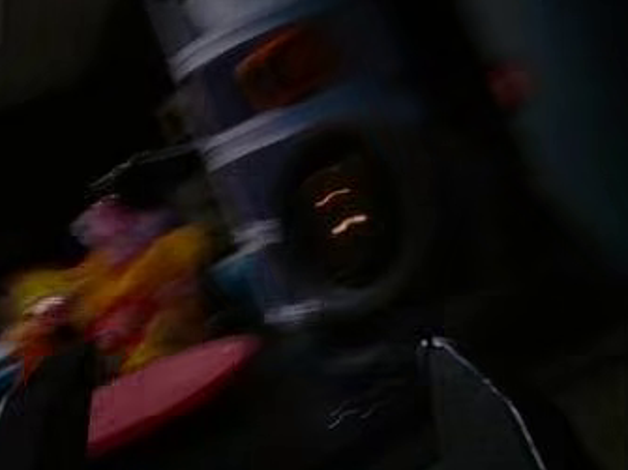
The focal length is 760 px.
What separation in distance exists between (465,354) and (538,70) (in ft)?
1.606

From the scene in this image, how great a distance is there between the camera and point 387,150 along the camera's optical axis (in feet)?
1.754

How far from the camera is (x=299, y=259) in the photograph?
59.7 centimetres

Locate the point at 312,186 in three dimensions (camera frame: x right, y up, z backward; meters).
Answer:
(-0.003, 0.038, -0.588)

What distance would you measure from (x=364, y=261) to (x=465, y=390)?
0.461m

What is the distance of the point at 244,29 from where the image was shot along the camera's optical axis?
72.1 centimetres

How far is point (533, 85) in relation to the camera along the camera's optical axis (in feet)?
1.835

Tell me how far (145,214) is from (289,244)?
38.3 centimetres

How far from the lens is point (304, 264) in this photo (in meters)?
0.593

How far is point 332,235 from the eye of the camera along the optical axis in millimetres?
581

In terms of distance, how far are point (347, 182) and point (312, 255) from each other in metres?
0.065

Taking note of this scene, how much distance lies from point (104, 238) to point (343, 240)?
17.41 inches

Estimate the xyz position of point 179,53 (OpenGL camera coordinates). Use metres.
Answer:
(-0.137, 0.184, -0.752)

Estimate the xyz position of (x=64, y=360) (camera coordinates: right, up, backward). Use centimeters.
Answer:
(-3.2, -1.6, -9.4)

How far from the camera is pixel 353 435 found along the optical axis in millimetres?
434

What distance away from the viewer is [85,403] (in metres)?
0.096

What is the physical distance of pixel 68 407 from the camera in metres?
0.089
